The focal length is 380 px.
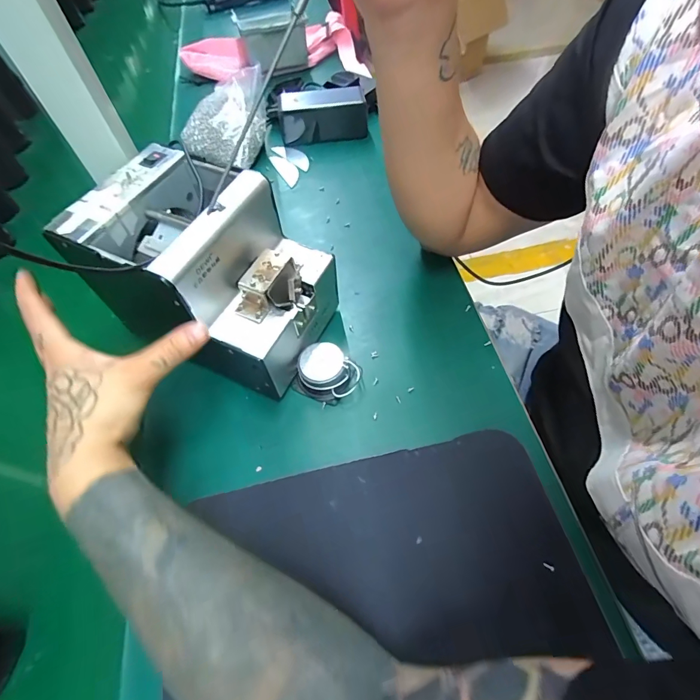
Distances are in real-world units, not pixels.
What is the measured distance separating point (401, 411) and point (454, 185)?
0.208 m

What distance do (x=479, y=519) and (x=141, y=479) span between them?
24.8cm

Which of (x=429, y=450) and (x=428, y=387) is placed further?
(x=428, y=387)

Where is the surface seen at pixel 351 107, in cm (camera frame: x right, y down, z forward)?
(0.2, -35.5, 56.2)

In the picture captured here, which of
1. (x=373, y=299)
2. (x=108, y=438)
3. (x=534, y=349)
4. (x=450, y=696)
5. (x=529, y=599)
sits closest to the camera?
(x=450, y=696)

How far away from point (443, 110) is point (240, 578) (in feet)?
1.107

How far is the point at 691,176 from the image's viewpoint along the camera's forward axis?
0.207 metres

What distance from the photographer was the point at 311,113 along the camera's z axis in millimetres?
554

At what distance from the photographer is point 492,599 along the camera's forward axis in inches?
10.56

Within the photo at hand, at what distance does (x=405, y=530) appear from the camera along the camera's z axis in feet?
0.985

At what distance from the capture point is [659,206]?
8.91 inches

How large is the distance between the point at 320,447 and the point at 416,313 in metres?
0.175

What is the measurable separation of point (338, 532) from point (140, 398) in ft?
0.576

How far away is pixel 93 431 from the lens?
0.236 m

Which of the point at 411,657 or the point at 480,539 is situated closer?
the point at 411,657

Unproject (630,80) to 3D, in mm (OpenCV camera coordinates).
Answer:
(160, -154, 220)

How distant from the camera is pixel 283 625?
190mm

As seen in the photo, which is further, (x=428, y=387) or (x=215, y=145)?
(x=215, y=145)

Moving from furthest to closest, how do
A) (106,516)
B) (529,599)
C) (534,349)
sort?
(534,349)
(529,599)
(106,516)

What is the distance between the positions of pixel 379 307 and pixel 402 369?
0.080 m

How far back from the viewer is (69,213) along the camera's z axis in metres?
0.291

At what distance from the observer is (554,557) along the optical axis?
0.280 meters

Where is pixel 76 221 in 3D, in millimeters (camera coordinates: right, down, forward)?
(-206, -97, 289)
